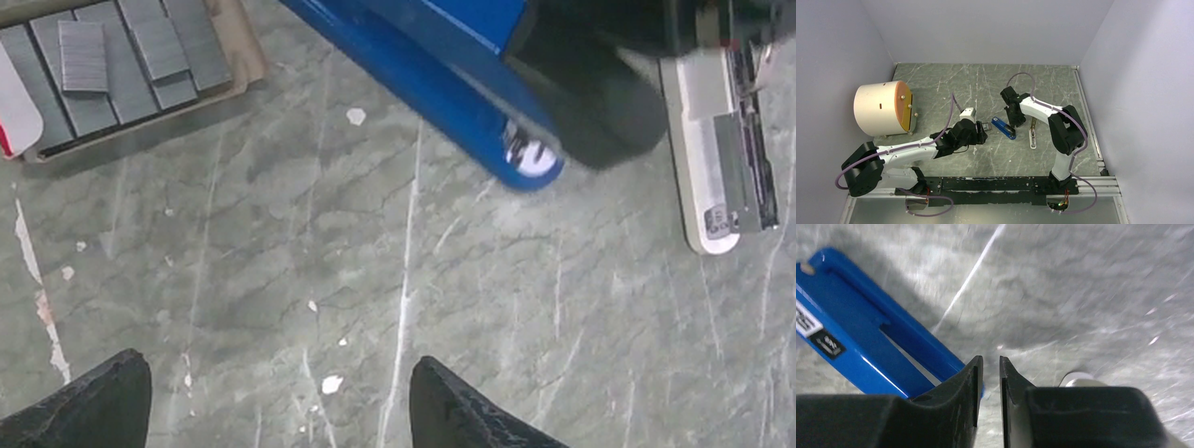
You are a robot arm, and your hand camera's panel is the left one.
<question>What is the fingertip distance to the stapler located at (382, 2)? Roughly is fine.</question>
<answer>Approximately 127 millimetres</answer>
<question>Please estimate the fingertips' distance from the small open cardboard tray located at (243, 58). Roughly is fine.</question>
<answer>Approximately 118 millimetres</answer>
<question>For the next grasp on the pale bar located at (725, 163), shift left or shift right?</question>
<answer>Right</answer>
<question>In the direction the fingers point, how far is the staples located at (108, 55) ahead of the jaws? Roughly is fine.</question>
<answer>Approximately 101 millimetres</answer>
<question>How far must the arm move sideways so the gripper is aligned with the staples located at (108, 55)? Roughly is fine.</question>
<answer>Left: 53 millimetres</answer>
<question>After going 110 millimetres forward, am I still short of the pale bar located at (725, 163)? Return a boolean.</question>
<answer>True</answer>
